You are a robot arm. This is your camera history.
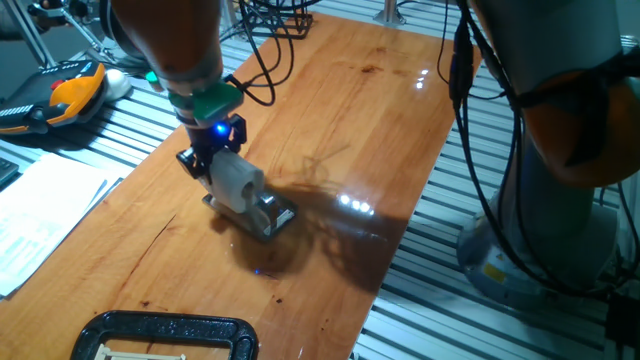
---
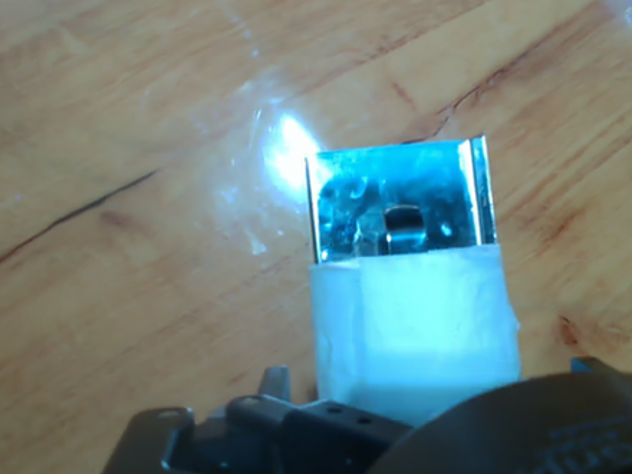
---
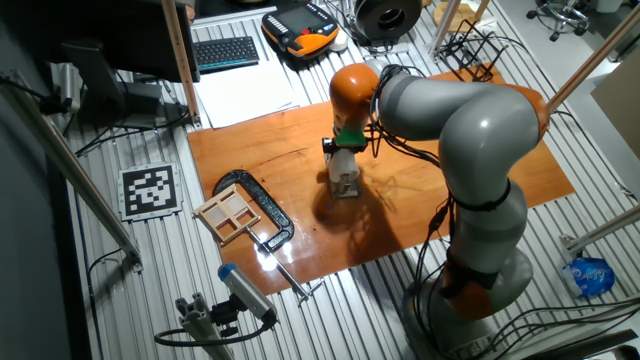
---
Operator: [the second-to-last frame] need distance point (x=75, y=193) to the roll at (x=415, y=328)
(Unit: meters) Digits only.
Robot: 0.223
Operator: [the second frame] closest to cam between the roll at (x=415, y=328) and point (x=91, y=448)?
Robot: roll at (x=415, y=328)
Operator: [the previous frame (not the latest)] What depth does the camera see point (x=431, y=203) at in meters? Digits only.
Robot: 0.370
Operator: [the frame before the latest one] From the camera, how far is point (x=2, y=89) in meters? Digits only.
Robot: 0.379
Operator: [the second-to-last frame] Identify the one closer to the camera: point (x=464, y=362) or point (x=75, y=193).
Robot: point (x=464, y=362)
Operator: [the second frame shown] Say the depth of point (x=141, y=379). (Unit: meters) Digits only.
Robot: 0.370
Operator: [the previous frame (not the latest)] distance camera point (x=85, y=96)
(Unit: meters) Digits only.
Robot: 0.379
